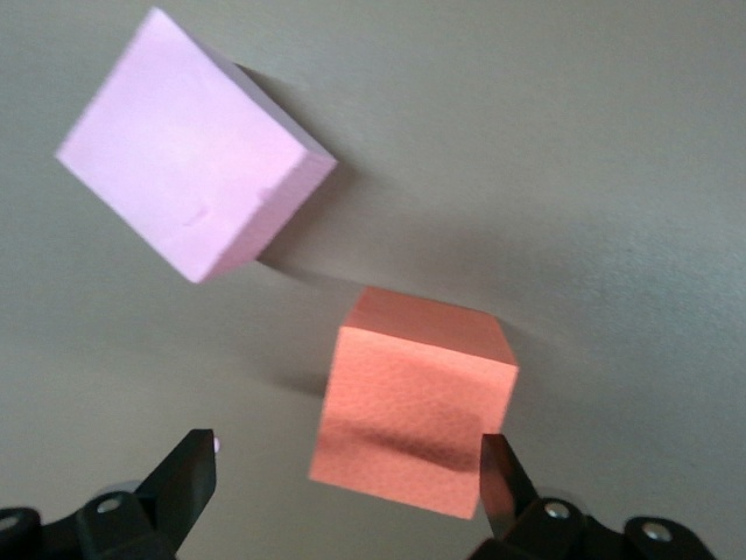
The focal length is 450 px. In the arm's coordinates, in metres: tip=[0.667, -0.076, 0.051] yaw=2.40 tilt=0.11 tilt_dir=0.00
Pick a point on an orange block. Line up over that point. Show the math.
Orange block: pixel (414, 403)
Spot straight below the gripper: (348, 455)
Offset right in the picture ≈ 0.024 m
Offset up in the picture ≈ 0.024 m
Picture right, in the arm's axes = (cos(yaw), sin(yaw)) = (cos(2.40), sin(2.40)) = (-0.737, 0.675)
Picture up, in the arm's axes = (-sin(yaw), cos(yaw)) = (-0.675, -0.737)
Move = offset right × picture right + offset up × picture up = 0.024 × (-0.737, 0.675) + 0.024 × (-0.675, -0.737) = (-0.034, -0.001) m
Goal = tip + move = (0.667, -0.076) + (-0.034, -0.001) = (0.633, -0.077) m
Length of the move = √((-0.034)² + (-0.001)²) = 0.034 m
Lined up before moving (within 0.02 m)? 0.034 ≥ 0.02, so no
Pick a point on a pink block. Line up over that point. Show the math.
Pink block: pixel (188, 158)
Spot straight below the gripper: (348, 455)
Offset right in the picture ≈ -0.046 m
Offset up in the picture ≈ 0.105 m
Picture right, in the arm's axes = (cos(yaw), sin(yaw)) = (cos(2.40), sin(2.40)) = (-0.737, 0.675)
Picture up, in the arm's axes = (-sin(yaw), cos(yaw)) = (-0.675, -0.737)
Move = offset right × picture right + offset up × picture up = -0.046 × (-0.737, 0.675) + 0.105 × (-0.675, -0.737) = (-0.037, -0.108) m
Goal = tip + move = (0.667, -0.076) + (-0.037, -0.108) = (0.630, -0.184) m
Length of the move = √((-0.037)² + (-0.108)²) = 0.114 m
Lined up before moving (within 0.02 m)? 0.114 ≥ 0.02, so no
